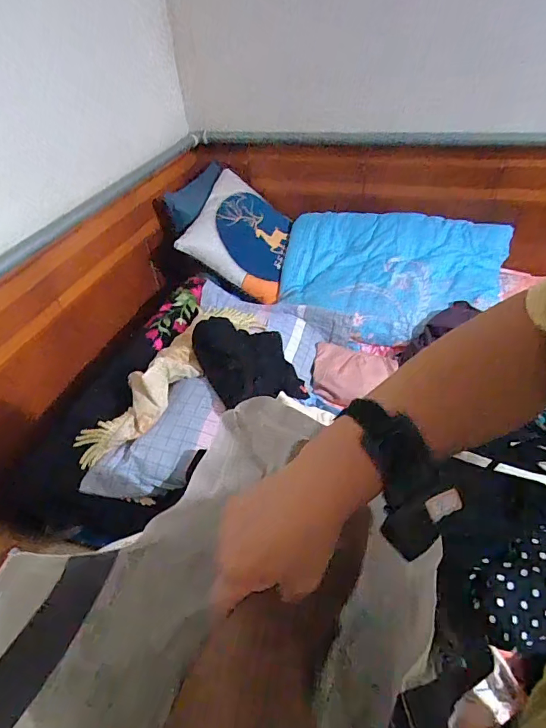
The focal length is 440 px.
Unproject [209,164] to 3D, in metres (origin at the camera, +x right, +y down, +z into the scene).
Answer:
(-0.193, -0.606, 1.347)

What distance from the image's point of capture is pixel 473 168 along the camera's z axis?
3.878ft

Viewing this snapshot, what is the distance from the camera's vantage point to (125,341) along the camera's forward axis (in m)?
1.068

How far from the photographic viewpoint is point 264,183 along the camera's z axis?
1431 millimetres

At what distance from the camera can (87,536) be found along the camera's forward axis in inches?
36.98

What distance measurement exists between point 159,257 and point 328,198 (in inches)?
22.65

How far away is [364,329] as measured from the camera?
1.159 metres

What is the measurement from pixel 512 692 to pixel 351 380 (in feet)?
2.144

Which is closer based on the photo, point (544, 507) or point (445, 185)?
point (544, 507)

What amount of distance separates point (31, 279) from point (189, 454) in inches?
20.87

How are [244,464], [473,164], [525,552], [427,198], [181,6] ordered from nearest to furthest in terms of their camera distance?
[244,464], [525,552], [181,6], [473,164], [427,198]

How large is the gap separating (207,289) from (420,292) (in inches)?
23.19

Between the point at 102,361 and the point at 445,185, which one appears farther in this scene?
the point at 445,185

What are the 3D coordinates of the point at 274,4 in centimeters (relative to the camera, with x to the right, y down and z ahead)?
(0.2, -57.4, 70.8)

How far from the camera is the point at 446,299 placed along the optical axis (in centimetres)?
117.6

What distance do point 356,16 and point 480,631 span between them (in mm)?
976

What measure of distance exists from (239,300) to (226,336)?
34.1 cm

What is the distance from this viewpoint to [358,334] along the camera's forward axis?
1173 mm

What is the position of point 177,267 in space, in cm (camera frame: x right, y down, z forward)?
(-27.8, -28.0, 129.2)

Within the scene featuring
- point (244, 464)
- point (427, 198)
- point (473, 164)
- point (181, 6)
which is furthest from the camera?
point (427, 198)

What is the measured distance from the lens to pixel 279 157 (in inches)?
51.08

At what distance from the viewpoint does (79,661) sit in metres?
0.462

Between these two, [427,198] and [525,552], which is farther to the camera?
[427,198]
